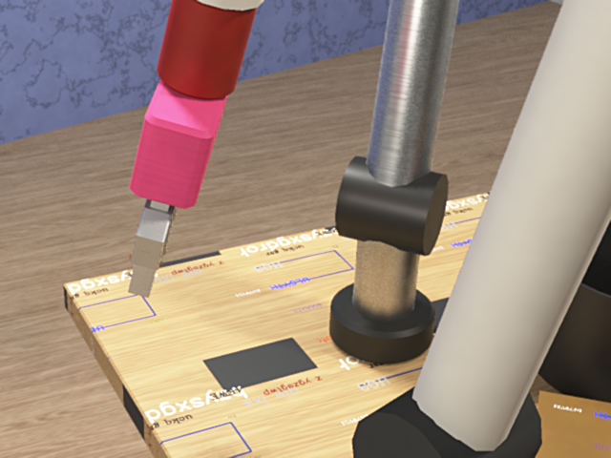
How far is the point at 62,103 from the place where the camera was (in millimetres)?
3231

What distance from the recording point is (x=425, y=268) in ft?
3.948

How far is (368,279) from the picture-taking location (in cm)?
103.6

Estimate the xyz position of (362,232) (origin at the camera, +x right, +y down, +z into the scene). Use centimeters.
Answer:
(4.9, 0.3, 100.8)

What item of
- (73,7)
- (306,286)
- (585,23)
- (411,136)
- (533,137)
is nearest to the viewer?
(585,23)

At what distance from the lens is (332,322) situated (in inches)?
42.06

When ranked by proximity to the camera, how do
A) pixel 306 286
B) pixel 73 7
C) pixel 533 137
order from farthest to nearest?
pixel 73 7
pixel 306 286
pixel 533 137

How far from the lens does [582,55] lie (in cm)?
51.4

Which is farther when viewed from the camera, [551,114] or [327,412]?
[327,412]

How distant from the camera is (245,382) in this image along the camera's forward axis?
3.349 ft

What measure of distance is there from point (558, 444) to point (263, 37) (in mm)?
2817

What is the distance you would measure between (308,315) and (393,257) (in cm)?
13.8

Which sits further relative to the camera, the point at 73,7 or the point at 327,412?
the point at 73,7

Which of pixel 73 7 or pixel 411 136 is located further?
pixel 73 7

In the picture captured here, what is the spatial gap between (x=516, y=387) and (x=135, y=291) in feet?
1.008

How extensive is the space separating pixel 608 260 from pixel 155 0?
236.7 cm

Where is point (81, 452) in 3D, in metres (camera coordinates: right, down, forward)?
(-0.400, 0.400, 2.074)

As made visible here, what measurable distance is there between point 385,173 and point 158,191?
27.8 centimetres

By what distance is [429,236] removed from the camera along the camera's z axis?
1004 mm

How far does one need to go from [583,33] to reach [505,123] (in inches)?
116.73

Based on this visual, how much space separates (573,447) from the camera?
914mm

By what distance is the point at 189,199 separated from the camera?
771mm

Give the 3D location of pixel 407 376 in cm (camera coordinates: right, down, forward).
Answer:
(9.1, 13.2, 103.9)
